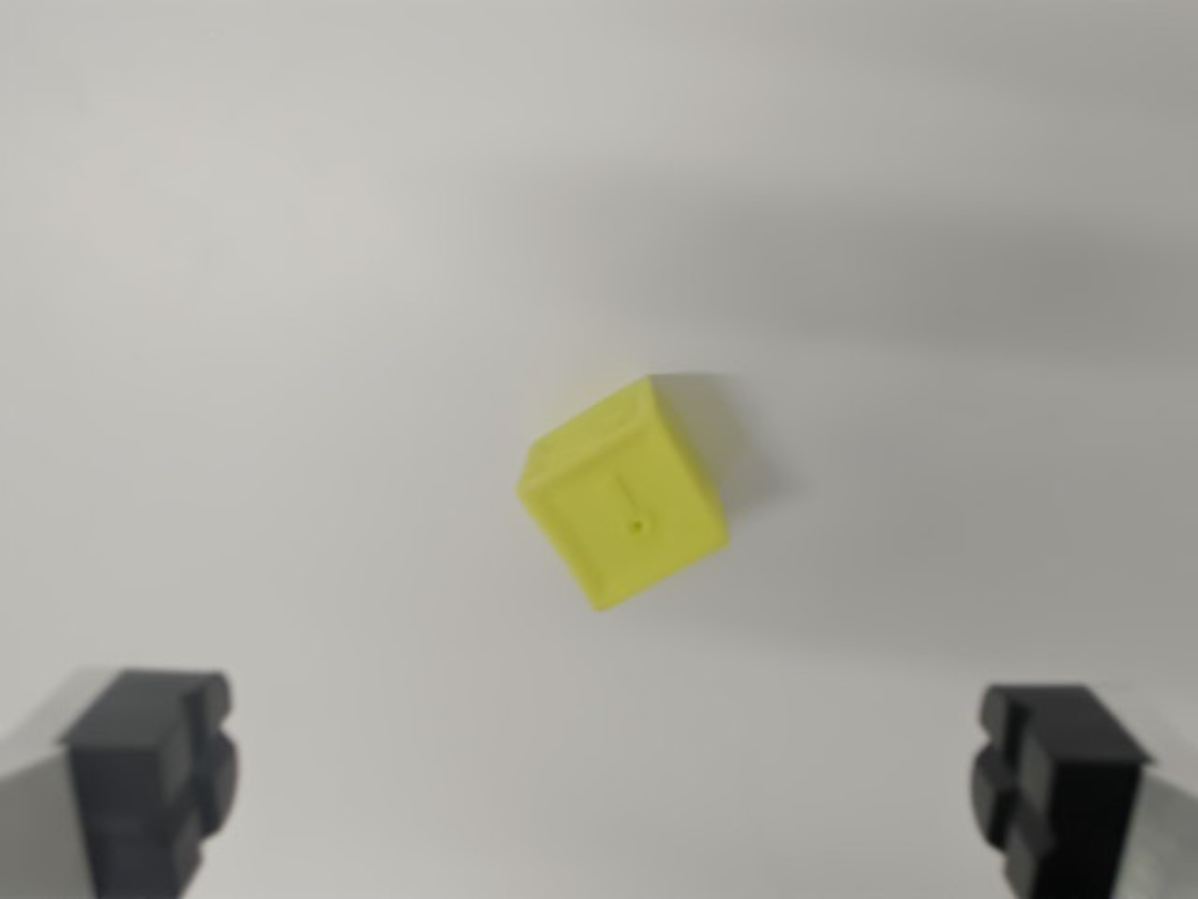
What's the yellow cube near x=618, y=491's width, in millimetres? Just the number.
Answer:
56
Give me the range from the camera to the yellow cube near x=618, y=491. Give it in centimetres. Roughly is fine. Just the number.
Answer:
31
